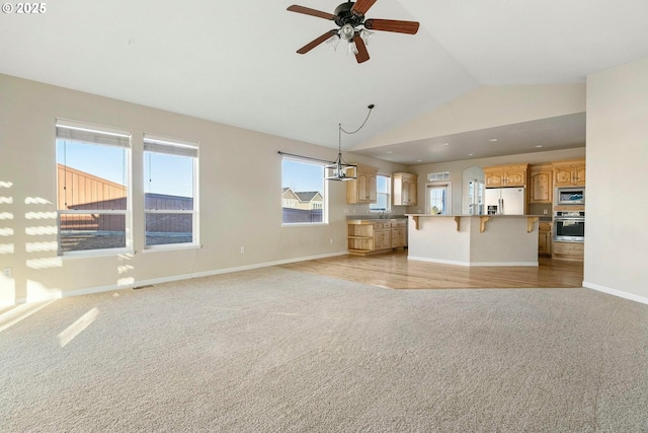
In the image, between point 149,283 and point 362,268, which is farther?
point 362,268

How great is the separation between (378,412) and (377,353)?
75cm

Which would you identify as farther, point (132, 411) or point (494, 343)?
point (494, 343)

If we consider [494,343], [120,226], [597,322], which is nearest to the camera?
[494,343]

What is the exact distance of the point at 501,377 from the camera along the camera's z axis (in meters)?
2.15

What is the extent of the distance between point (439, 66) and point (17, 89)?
5.79m

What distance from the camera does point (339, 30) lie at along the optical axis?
269 cm

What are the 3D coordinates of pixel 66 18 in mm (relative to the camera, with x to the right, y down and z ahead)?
(-2596, -1989, 3172)

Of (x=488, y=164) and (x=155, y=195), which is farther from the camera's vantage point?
(x=488, y=164)

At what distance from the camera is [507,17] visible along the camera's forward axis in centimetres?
367

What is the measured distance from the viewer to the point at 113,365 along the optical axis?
233 cm

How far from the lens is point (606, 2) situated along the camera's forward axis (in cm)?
320

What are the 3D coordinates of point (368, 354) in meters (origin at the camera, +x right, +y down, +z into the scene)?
(0.35, 1.10, 2.52)

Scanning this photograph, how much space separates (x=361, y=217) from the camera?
8.78 metres

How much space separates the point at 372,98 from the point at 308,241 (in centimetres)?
339

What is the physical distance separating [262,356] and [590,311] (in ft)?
12.0

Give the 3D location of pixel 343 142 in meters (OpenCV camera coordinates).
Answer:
(0.48, -1.78, 7.59)

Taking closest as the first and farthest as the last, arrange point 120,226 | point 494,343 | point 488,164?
point 494,343
point 120,226
point 488,164

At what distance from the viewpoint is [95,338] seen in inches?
111

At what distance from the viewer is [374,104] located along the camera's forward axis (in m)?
6.05

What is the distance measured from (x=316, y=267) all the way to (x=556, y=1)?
516cm

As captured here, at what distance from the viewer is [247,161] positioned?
607 centimetres

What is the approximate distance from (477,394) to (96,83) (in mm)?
5279
